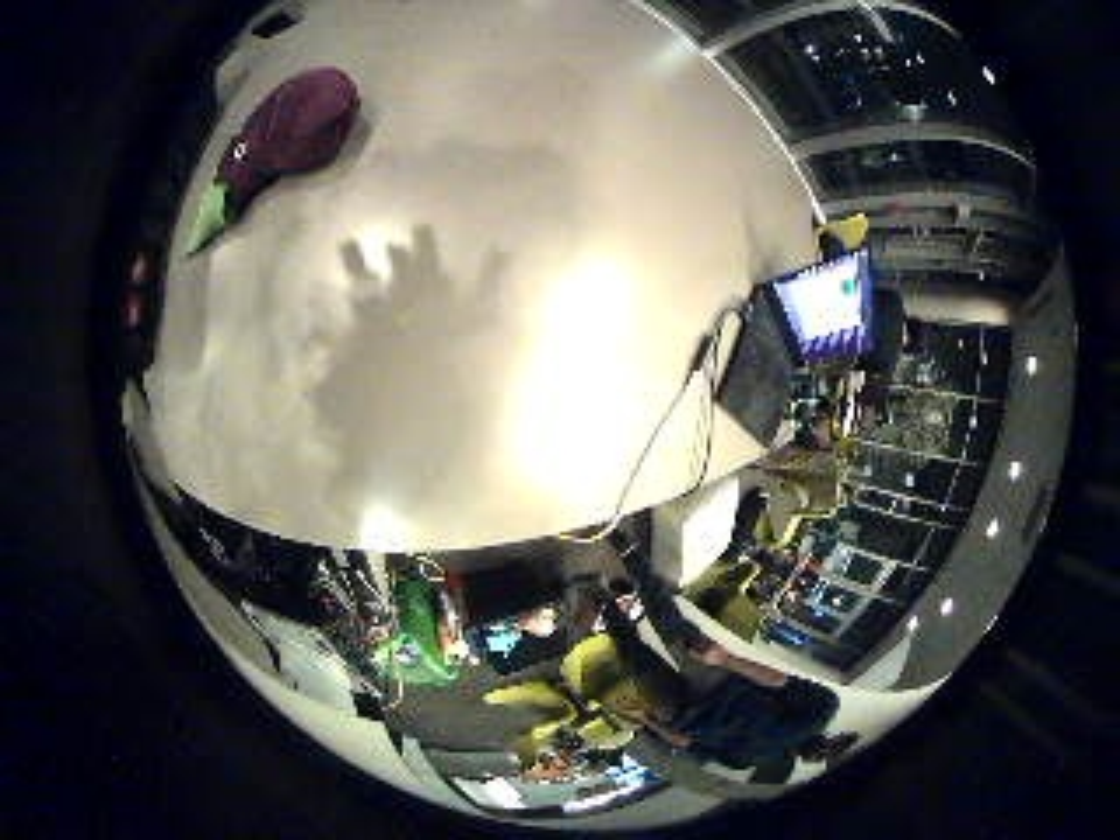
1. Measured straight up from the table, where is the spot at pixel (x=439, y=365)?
0.0 inches
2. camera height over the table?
9.2 inches
